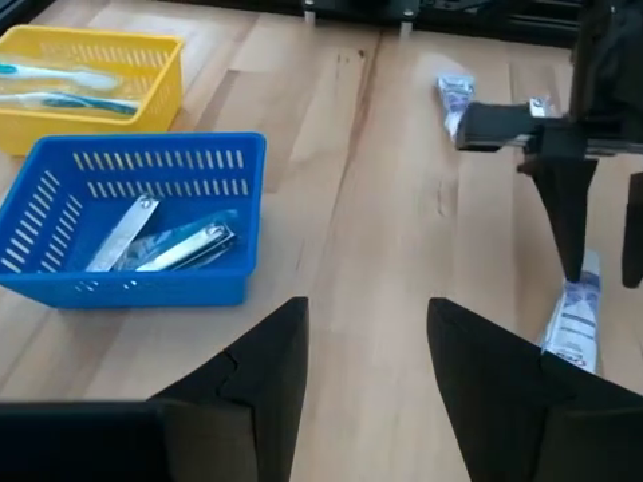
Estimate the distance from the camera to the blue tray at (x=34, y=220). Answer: about 0.277 m
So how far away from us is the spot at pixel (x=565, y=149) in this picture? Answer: about 0.229 m
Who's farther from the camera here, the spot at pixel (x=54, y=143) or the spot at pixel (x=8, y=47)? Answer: the spot at pixel (x=8, y=47)
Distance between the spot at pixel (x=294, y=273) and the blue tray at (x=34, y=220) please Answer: about 0.168 m
